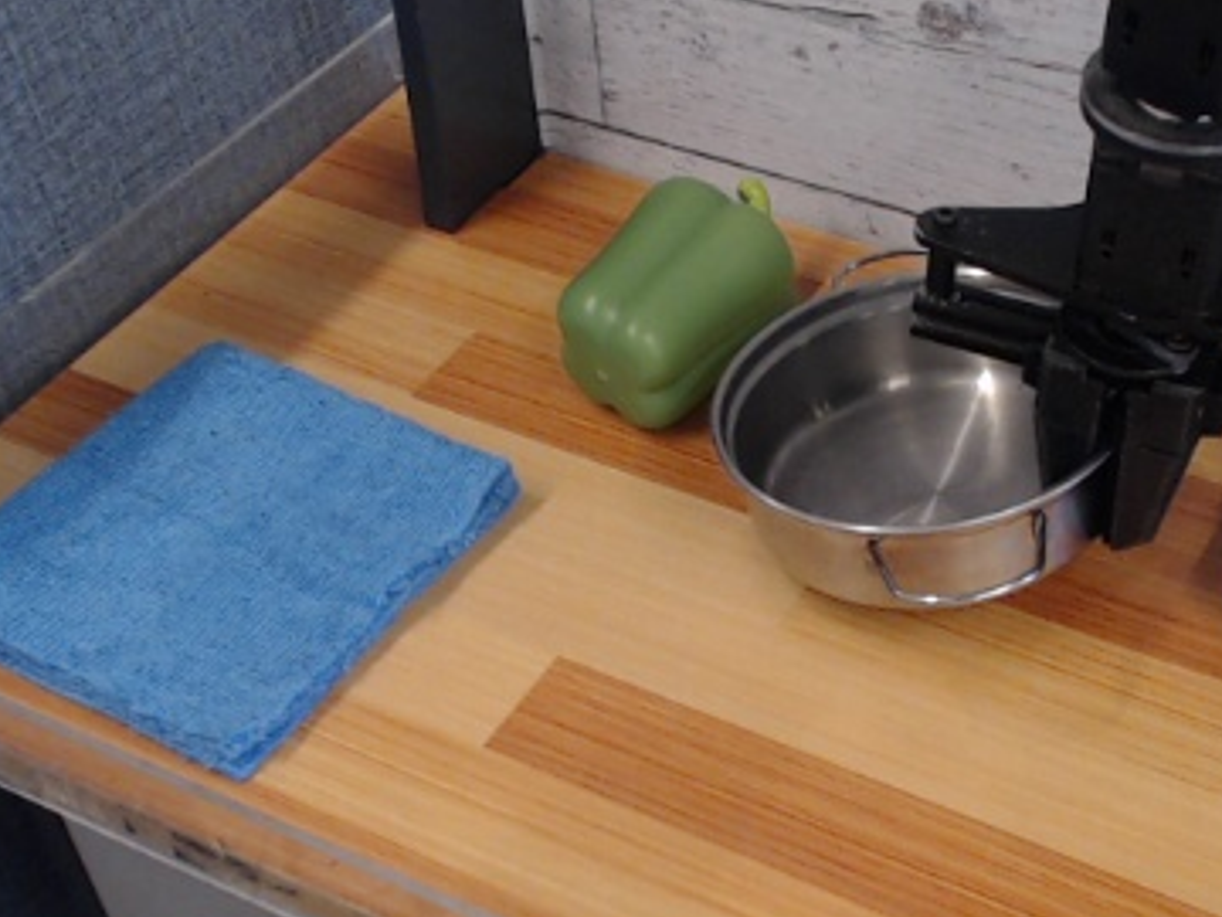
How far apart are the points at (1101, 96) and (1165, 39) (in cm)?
1.9
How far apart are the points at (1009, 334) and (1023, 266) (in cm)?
2.1
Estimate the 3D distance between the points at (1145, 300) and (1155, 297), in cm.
0.2
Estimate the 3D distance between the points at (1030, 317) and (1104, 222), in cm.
4.1
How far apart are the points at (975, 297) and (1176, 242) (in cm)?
5.7
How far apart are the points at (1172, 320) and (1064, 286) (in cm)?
2.4
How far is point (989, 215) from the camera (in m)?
0.440
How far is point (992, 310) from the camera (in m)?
0.447
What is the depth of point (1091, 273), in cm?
41.9
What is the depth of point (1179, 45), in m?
0.377
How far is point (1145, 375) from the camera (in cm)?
43.9
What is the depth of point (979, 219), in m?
0.439
